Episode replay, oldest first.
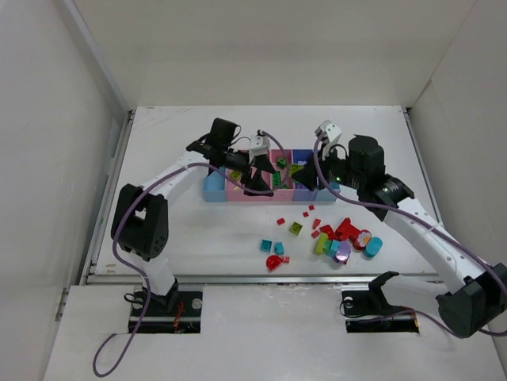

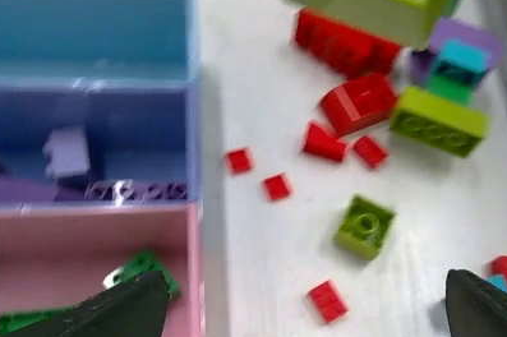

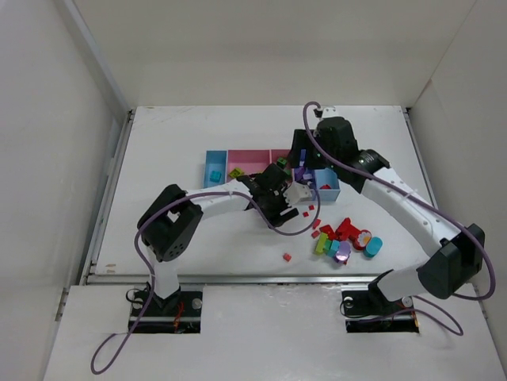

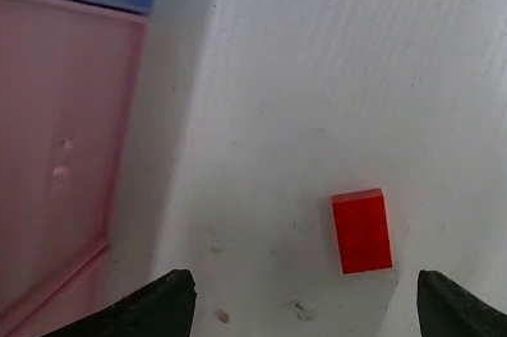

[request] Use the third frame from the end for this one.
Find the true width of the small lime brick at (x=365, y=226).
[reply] 3.2cm.
